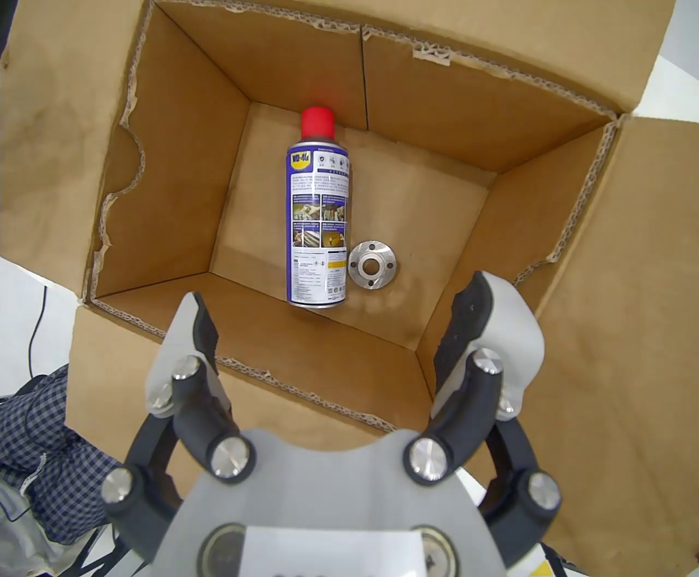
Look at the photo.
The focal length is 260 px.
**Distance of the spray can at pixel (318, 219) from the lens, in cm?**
From the viewpoint of this photo, the spray can at pixel (318, 219) is 25.0 cm away.

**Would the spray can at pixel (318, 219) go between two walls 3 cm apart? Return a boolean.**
false

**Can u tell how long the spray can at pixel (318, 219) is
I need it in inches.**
At full length, the spray can at pixel (318, 219) measures close to 7.9 in.

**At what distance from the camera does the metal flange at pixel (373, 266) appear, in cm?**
The depth of the metal flange at pixel (373, 266) is 30.8 cm.

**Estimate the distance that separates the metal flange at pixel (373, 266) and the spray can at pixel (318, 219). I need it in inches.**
The estimated distance from the spray can at pixel (318, 219) to the metal flange at pixel (373, 266) is 3.7 in.

